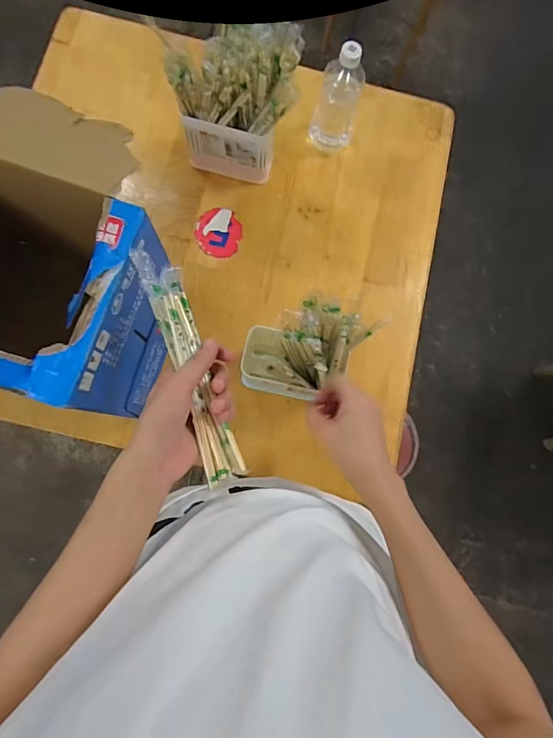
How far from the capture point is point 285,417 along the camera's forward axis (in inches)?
27.88

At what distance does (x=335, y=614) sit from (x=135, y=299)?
385mm

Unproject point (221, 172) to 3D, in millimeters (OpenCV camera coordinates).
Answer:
(-95, -341, 738)

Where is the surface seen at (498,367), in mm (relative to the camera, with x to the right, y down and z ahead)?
(781, -5, 1492)

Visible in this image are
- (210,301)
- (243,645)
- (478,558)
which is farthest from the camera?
(478,558)

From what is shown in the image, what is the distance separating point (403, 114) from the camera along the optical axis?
0.806 meters

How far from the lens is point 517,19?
154.2 centimetres

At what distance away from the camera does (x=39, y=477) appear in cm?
138.7

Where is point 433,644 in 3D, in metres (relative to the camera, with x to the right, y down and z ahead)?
(0.139, 0.245, 0.376)

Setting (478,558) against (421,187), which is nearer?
(421,187)

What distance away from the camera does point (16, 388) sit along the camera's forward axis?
1.321ft

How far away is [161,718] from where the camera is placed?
7.54 inches

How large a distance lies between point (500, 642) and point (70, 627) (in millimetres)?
360

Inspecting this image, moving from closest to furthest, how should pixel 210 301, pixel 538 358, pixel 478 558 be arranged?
pixel 210 301 < pixel 478 558 < pixel 538 358

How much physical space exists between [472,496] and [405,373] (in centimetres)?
90.9

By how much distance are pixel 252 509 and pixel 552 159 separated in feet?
5.881

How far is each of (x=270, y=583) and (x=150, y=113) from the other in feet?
2.546

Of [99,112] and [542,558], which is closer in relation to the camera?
[99,112]

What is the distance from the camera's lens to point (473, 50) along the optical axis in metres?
1.626

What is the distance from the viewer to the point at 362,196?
2.521 ft

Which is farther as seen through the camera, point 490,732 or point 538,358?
point 538,358

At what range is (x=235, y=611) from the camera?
0.265 meters

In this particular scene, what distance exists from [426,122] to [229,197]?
0.405 meters
